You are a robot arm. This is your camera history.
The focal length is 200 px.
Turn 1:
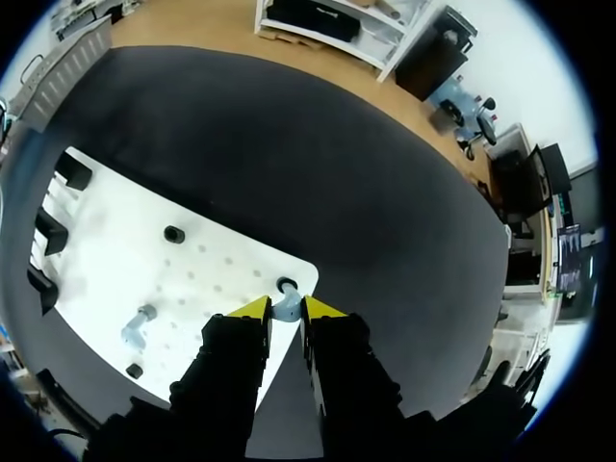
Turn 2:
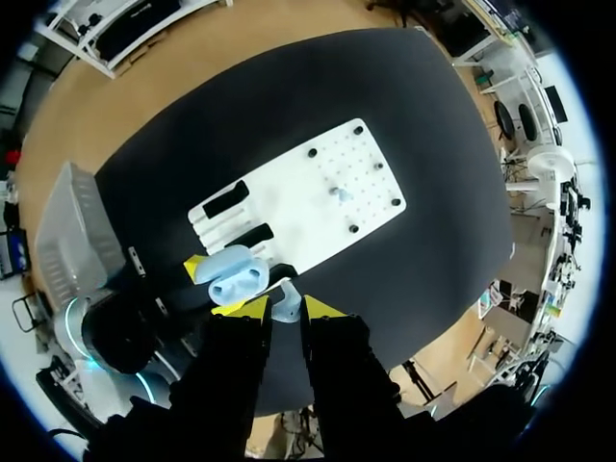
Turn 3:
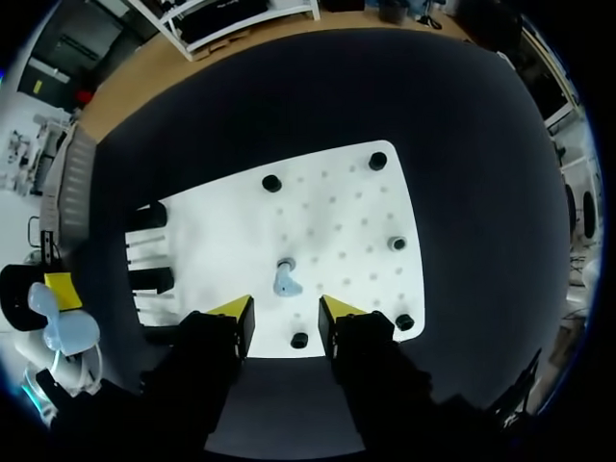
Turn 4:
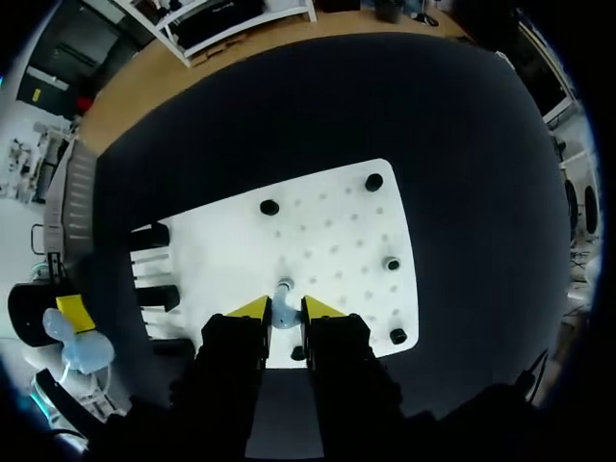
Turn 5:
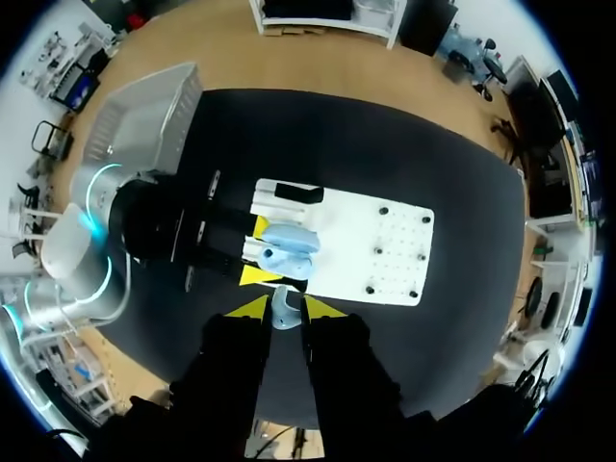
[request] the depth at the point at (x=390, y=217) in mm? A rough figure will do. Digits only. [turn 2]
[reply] 290
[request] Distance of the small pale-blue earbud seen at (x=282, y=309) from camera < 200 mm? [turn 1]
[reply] yes
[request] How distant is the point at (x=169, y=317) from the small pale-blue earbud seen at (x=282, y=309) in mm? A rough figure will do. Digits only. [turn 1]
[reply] 83
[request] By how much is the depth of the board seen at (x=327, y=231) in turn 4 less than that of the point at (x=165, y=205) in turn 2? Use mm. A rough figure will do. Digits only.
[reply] 117
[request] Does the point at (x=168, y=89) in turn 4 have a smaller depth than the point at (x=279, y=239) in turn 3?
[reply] no
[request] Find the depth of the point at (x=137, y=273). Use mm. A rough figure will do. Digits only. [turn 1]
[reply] 112
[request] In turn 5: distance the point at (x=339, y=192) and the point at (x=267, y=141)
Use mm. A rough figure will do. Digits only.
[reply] 146
